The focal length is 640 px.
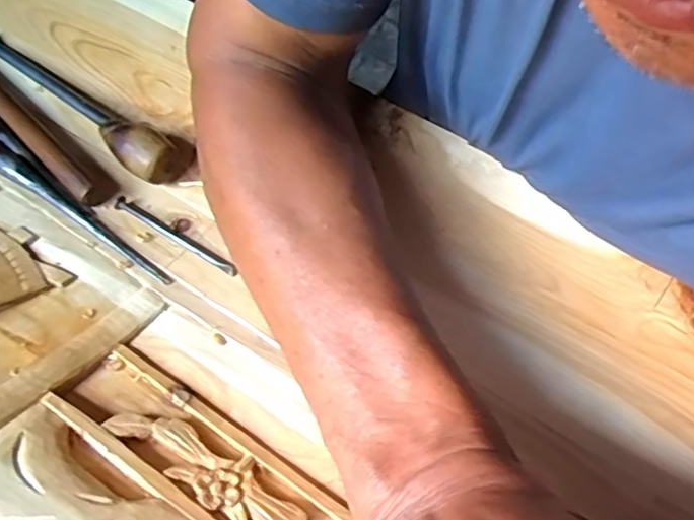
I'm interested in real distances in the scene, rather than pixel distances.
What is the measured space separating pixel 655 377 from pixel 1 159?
372mm

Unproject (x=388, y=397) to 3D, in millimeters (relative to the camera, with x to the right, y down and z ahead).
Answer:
(15, 50, 234)

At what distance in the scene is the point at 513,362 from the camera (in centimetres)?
32.0

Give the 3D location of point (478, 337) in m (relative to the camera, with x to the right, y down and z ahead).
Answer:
(0.067, 0.040, 0.324)

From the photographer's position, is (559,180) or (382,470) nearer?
(382,470)

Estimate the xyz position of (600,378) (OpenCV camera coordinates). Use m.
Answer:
(0.127, 0.059, 0.315)

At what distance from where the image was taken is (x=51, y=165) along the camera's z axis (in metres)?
0.37

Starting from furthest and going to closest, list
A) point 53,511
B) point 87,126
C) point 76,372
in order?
point 87,126 > point 76,372 > point 53,511

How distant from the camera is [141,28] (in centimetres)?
44.2

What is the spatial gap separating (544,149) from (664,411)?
14.0 cm

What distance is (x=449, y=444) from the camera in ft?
0.71

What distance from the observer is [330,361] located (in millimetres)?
247

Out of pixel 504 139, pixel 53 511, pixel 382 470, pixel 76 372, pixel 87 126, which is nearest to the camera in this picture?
pixel 382 470

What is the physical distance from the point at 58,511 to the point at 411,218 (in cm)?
22.3

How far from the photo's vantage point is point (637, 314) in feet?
1.08

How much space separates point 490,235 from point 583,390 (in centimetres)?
9.6

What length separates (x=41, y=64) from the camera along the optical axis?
43.2cm

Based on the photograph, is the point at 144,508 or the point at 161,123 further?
the point at 161,123

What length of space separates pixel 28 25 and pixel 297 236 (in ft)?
1.01

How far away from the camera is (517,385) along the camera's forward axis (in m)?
0.32

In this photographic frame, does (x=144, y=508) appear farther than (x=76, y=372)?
No

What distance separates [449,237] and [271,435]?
0.471 ft

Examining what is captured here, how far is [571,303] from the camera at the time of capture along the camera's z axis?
33.4 centimetres
